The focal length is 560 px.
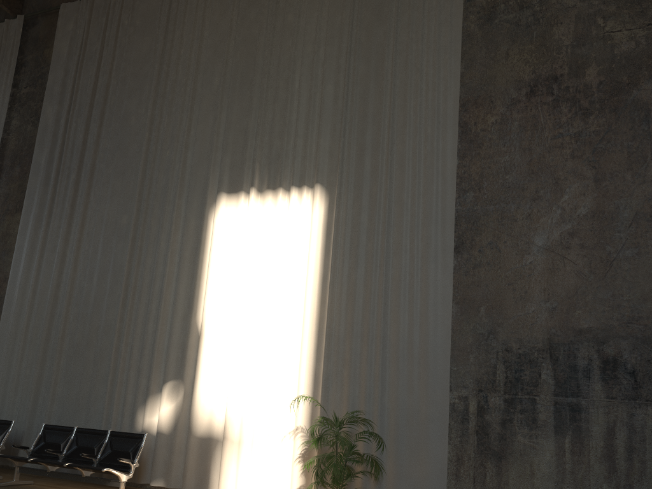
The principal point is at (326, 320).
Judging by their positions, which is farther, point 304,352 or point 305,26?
point 305,26

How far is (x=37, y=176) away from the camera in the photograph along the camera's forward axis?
33.2 feet

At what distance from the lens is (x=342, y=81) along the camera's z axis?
8.11 metres

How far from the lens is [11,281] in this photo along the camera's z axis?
32.1ft

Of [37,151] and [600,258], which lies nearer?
[600,258]

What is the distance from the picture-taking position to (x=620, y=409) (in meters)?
6.13

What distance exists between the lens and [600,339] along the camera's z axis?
6.34 metres

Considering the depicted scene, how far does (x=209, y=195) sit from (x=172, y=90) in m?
2.18

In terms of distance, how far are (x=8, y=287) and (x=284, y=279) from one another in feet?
17.6

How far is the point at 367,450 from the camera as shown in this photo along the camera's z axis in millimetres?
6892

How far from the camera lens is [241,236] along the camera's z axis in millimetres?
8246

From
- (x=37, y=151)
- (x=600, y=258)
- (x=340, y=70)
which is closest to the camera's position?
(x=600, y=258)

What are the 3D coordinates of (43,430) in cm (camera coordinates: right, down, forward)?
(-399, 155, 790)

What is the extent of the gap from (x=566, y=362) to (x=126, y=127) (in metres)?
7.84

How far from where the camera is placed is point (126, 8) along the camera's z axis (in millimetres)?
10094

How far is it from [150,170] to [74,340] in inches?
118

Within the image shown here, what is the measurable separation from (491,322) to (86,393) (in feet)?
20.2

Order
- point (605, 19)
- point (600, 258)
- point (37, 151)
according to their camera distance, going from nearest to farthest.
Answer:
point (600, 258)
point (605, 19)
point (37, 151)

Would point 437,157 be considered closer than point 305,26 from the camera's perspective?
Yes

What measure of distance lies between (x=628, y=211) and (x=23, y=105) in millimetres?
10798

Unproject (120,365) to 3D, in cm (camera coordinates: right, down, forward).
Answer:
(-312, 68, 851)

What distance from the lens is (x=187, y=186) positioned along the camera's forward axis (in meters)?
8.86

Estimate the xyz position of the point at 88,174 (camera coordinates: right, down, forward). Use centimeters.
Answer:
(-405, -248, 956)
